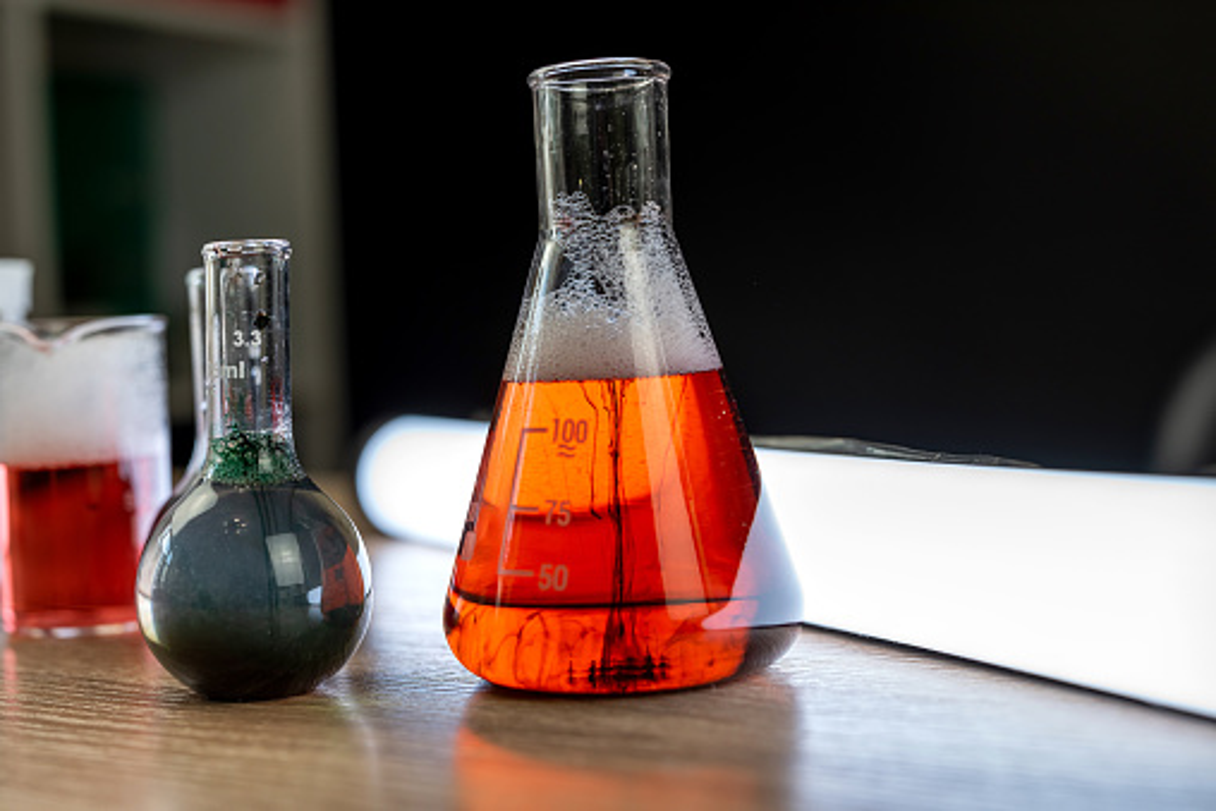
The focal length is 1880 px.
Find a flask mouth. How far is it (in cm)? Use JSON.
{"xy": [599, 72], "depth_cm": 33.3}
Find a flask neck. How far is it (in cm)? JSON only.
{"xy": [247, 362], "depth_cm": 34.2}
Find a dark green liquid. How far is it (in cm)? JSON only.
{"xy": [254, 589], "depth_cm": 32.5}
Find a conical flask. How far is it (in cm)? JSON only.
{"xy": [613, 438], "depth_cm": 32.7}
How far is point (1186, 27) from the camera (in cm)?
44.4
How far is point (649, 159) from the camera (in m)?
0.337
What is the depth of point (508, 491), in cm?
33.5
